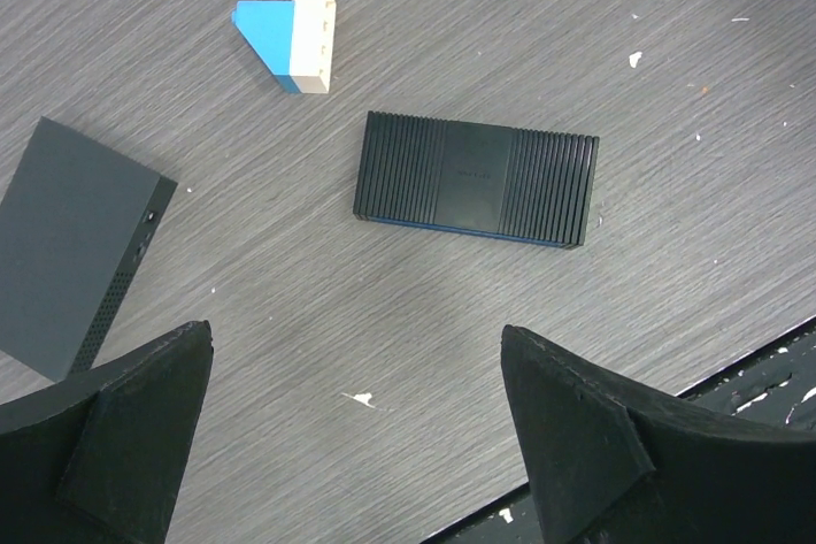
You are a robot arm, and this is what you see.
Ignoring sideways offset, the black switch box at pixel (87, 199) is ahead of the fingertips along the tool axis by 0.168 m.
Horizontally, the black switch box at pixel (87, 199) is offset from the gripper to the left.
